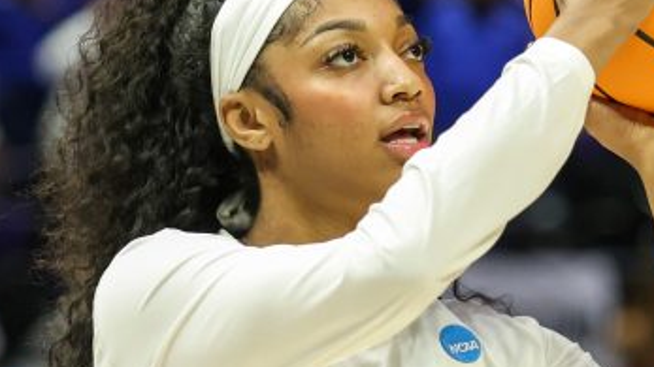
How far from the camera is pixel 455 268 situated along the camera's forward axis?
4.97 m

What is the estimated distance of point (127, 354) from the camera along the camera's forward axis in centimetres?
548

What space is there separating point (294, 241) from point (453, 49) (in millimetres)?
18356

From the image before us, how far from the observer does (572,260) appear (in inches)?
805

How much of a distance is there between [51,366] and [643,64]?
1.23 m

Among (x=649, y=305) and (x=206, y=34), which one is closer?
(x=206, y=34)

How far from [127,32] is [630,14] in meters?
1.25

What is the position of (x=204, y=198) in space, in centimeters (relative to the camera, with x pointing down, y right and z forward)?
(2, -19, 607)

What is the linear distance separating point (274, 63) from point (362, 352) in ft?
1.46

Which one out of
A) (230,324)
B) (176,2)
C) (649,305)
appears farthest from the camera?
(649,305)

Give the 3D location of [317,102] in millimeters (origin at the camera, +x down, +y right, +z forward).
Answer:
(-116, -13, 5703)

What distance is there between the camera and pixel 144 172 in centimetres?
608

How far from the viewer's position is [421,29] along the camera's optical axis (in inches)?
965

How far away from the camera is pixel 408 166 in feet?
16.6

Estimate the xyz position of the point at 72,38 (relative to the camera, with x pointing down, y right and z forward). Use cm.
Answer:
(-75, -132, 2062)

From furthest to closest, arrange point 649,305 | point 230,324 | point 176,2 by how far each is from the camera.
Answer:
1. point 649,305
2. point 176,2
3. point 230,324

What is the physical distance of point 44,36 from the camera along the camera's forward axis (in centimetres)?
2197

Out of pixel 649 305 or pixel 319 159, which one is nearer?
pixel 319 159

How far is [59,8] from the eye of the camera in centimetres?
2223

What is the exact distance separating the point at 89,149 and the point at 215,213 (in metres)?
0.28

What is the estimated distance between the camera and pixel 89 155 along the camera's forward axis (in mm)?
6240

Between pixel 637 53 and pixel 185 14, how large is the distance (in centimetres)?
89

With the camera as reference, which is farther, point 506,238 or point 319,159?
point 506,238
